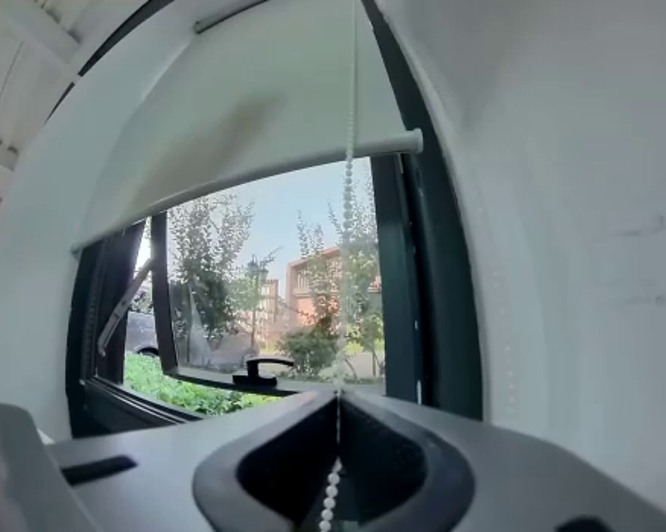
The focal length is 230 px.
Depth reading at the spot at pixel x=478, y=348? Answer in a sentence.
The distance between the lens and the spot at pixel x=478, y=348 is 15.9 cm.
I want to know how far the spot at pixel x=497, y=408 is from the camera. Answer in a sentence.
The spot at pixel x=497, y=408 has a depth from the camera of 12.3 cm.
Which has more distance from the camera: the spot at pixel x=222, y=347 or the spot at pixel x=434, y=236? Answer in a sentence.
Of the spot at pixel x=434, y=236 and the spot at pixel x=222, y=347, the one farther from the camera is the spot at pixel x=222, y=347.
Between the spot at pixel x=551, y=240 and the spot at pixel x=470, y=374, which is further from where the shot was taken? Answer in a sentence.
In terms of distance to the camera, between the spot at pixel x=470, y=374 and the spot at pixel x=551, y=240 the larger belongs to the spot at pixel x=470, y=374.
